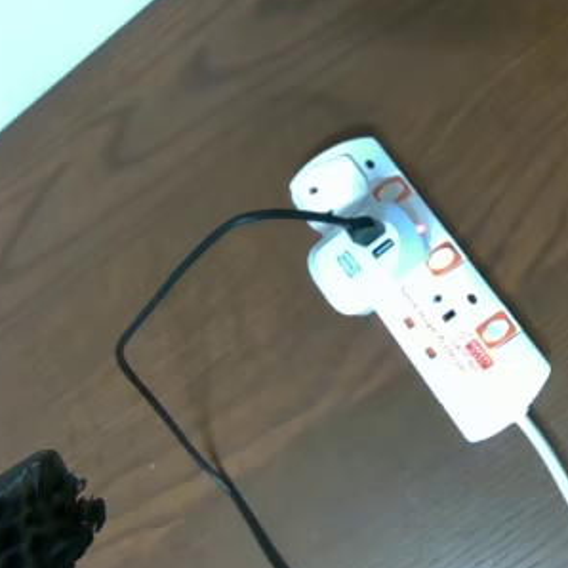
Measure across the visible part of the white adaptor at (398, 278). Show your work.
True span ≈ 20.6 cm
Endpoints: (308, 162), (510, 423)
Span in pixels = sqrt((510 - 308)^2 + (423 - 162)^2) = 330 px
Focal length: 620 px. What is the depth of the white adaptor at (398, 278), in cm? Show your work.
Depth = focal length * true span / span in pixels = 620 * 20.6 / 330 = 38.7 cm
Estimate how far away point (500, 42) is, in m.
0.42
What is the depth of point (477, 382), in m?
0.36
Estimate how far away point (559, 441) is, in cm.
37.3
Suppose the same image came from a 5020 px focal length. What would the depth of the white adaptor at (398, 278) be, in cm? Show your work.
Depth = focal length * true span / span in pixels = 5020 * 20.6 / 330 = 313.4 cm
